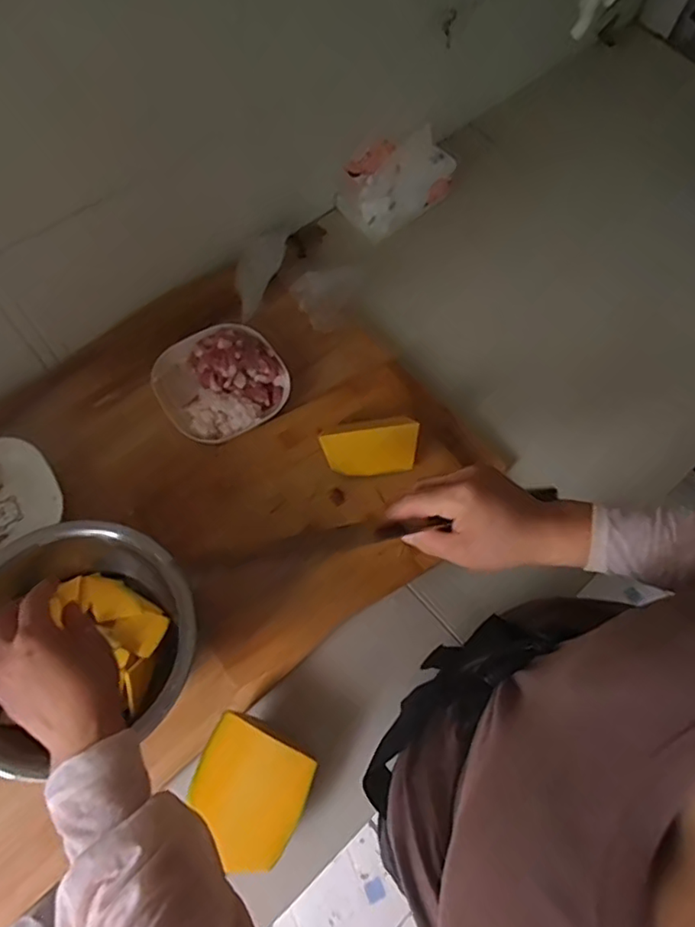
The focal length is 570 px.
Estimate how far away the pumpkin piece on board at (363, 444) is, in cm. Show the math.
Endpoints: (321, 448), (419, 434)
Real size ≈ 10.8 cm
Apparent size = √((419 - 321)² + (448 - 434)²) = 99 px
Depth = focal length × real size / apparent size = 570 × 10.8 / 99 = 62.2 cm
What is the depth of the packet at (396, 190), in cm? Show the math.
Endpoints: (344, 218), (440, 147)
Real size ≈ 16.4 cm
Apparent size = √((440 - 344)² + (218 - 147)²) = 119 px
Depth = focal length × real size / apparent size = 570 × 16.4 / 119 = 78.6 cm
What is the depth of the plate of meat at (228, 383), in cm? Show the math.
Endpoints: (164, 412), (278, 355)
Real size ≈ 14.9 cm
Apparent size = √((278 - 164)² + (412 - 355)²) = 127 px
Depth = focal length × real size / apparent size = 570 × 14.9 / 127 = 66.9 cm
